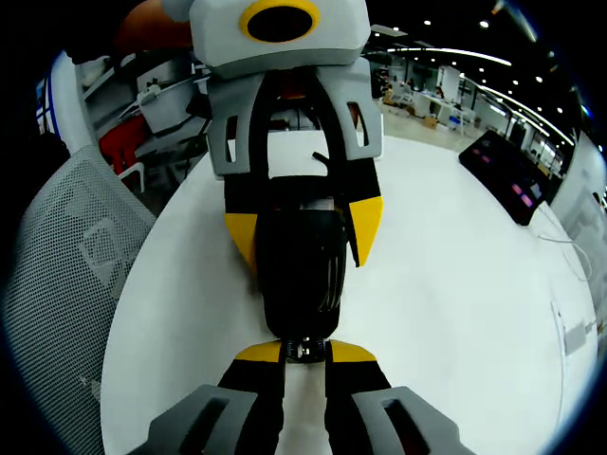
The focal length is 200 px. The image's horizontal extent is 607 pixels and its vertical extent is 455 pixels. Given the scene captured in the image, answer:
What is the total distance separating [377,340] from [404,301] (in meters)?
0.04

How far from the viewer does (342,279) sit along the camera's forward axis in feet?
0.31

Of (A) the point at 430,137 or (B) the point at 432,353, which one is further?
(A) the point at 430,137

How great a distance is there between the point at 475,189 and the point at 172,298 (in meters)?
0.49

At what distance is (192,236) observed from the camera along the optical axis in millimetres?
206

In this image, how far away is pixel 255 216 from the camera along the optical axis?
114mm

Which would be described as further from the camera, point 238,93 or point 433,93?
point 433,93

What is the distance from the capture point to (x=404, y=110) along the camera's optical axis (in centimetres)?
317.4

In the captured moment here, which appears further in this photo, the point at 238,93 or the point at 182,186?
the point at 182,186

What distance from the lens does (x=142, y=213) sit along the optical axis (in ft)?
0.72

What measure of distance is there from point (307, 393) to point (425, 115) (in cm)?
431.3

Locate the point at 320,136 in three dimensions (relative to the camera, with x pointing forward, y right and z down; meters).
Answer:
(0.407, 0.032, -0.233)

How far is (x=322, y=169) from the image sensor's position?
309 mm

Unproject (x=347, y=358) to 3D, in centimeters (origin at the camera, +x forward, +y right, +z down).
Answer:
(7.9, 1.9, 5.4)

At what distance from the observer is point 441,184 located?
27.3 cm

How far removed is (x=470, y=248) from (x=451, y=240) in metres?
0.03

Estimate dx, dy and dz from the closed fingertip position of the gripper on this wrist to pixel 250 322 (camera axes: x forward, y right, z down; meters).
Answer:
(0.018, -0.047, 0.002)

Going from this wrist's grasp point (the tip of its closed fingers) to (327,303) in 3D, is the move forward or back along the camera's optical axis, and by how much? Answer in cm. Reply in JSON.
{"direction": "back", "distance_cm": 2.7}

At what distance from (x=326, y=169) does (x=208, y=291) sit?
249 mm

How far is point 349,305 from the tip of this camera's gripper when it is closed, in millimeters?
42

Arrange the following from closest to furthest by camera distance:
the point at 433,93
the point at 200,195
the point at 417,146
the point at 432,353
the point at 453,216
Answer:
1. the point at 432,353
2. the point at 453,216
3. the point at 200,195
4. the point at 417,146
5. the point at 433,93

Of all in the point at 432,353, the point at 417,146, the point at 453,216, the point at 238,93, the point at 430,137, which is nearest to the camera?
the point at 238,93

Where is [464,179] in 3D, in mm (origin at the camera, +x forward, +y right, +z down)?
(293, 314, -121)

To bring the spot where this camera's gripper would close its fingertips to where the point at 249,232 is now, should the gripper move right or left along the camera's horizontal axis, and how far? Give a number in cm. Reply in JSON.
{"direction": "left", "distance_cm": 3.7}

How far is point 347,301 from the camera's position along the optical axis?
6.12 inches

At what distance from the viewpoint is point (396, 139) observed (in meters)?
0.40

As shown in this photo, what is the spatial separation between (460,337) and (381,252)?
115 mm
